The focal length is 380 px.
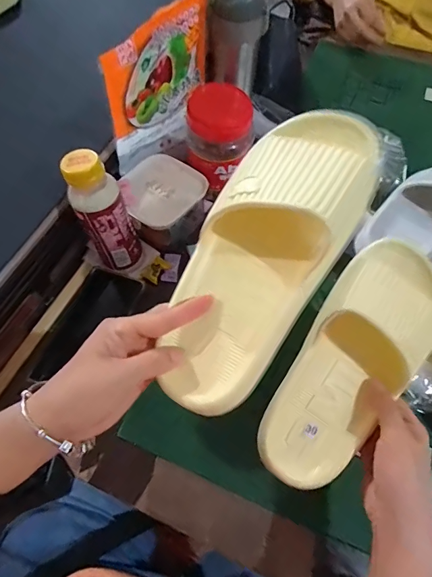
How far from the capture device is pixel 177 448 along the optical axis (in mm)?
416

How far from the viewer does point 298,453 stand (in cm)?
33.7

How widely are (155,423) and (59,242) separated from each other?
9.79 inches

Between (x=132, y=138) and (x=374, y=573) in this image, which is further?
(x=132, y=138)

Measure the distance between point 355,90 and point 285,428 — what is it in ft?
2.154

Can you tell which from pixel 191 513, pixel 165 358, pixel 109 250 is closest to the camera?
pixel 165 358

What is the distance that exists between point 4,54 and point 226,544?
0.790 m

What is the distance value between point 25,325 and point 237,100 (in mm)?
381

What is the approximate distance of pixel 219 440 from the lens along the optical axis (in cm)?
42.4

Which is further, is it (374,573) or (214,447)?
(214,447)

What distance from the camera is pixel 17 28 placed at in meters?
0.645

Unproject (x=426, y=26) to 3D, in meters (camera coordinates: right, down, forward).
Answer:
(0.466, -0.582, 0.849)

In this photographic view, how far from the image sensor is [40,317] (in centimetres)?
48.9

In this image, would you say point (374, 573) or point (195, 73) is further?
point (195, 73)

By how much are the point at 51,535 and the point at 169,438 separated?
190 mm

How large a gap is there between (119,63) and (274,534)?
1.676ft

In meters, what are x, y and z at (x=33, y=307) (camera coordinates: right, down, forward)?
(-0.224, 0.024, 0.470)

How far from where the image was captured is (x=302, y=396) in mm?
350

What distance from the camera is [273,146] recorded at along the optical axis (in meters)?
0.294

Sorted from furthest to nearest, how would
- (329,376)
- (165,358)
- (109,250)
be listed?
1. (109,250)
2. (329,376)
3. (165,358)

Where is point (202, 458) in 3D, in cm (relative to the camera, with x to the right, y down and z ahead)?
(-1.4, 18.5, 41.7)

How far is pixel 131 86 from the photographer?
1.422ft

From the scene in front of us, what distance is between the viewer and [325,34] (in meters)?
0.839
